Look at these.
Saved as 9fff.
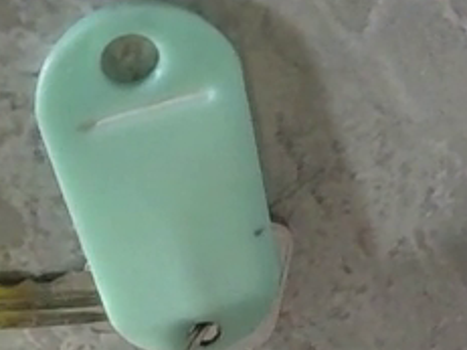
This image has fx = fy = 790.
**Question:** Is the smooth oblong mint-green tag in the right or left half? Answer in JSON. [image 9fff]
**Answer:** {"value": "left"}

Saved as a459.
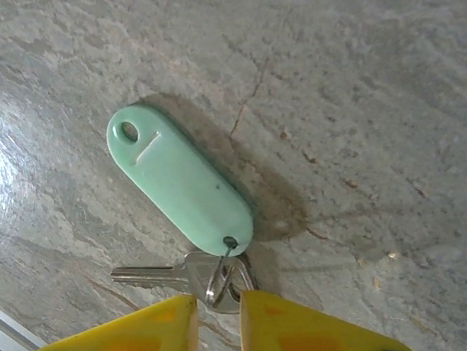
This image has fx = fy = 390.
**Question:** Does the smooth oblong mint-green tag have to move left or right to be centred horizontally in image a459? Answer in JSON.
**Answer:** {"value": "right"}

